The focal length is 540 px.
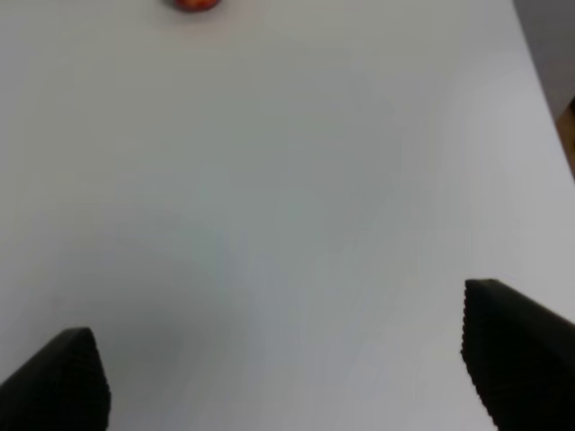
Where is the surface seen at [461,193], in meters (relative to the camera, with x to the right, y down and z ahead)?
(0.133, -0.019, 0.410)

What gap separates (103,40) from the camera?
1.644 ft

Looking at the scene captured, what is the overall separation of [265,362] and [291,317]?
3.5 centimetres

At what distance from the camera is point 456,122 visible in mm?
439

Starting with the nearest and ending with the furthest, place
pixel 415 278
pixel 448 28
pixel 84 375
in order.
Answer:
pixel 84 375 → pixel 415 278 → pixel 448 28

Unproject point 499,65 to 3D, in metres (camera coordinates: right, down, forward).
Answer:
(0.180, -0.129, 0.461)

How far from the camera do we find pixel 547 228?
0.393 m

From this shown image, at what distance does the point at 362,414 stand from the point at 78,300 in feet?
0.695

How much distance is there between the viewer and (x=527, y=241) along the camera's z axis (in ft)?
1.278

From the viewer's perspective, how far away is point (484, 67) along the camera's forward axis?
46.1cm

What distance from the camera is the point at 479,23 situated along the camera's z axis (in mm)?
483

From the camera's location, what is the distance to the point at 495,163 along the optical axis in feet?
1.377

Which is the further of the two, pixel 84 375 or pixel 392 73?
pixel 392 73

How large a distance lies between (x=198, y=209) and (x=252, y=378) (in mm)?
135

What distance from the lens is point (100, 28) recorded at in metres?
0.508

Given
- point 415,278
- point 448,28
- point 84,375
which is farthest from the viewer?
point 448,28

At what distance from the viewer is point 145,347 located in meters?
0.371

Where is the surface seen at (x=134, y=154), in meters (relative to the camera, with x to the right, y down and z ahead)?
(-0.124, -0.052, 0.444)

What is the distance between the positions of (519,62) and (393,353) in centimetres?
27.4

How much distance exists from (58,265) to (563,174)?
0.383m

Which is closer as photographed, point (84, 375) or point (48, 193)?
point (84, 375)

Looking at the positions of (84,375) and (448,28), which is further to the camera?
(448,28)

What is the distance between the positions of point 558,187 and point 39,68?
0.447 m
